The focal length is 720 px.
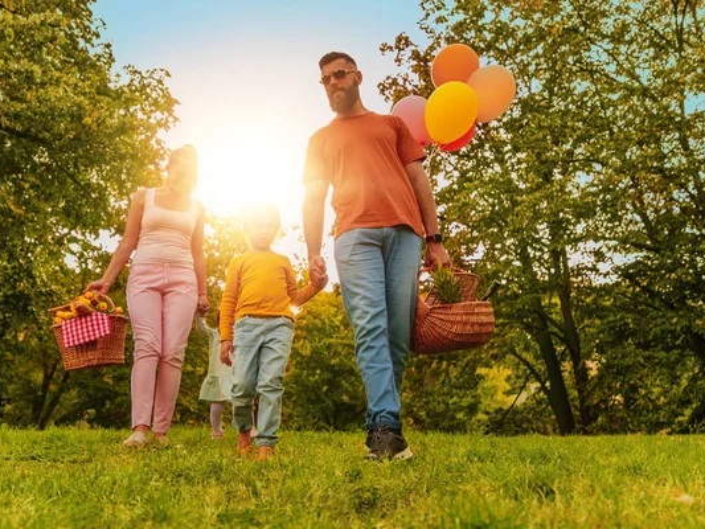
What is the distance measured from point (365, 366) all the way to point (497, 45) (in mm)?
14787

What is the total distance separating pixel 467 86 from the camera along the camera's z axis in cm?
791

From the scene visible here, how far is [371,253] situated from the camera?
4126 millimetres

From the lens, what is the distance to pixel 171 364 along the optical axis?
17.3ft

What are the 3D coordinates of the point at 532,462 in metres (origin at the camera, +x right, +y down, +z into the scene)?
(1.02, 1.12, 4.09)

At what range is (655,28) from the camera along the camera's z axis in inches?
644

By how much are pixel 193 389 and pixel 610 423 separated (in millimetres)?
12180

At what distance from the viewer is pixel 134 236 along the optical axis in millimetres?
5433

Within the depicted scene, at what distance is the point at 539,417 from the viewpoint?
66.8 ft

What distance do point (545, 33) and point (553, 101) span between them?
60.2 inches

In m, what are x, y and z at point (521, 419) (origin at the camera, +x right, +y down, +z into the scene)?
(4.81, 4.42, 20.47)

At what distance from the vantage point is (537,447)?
5.22 metres

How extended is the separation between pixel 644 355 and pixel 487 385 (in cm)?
1037

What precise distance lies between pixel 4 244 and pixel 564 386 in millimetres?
13271

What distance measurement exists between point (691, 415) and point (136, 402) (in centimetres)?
1280

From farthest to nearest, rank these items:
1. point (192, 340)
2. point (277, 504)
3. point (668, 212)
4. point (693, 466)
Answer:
point (192, 340), point (668, 212), point (693, 466), point (277, 504)

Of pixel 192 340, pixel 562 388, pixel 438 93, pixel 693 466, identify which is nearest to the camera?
pixel 693 466

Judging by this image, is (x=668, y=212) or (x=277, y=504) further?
(x=668, y=212)

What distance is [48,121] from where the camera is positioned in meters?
12.1

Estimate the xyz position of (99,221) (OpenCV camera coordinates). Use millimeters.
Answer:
(-5039, -857, 14285)

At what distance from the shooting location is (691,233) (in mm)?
14468

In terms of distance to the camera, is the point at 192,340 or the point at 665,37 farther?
the point at 192,340

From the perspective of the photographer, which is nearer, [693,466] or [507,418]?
[693,466]
